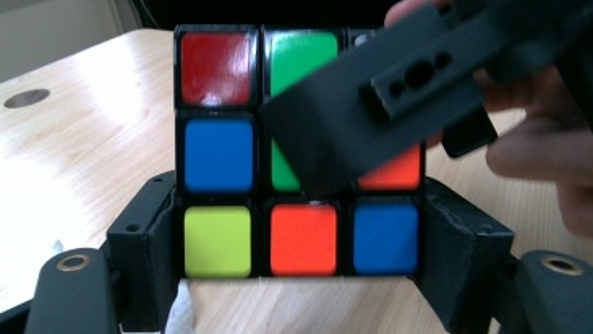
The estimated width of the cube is 1.5 cm.
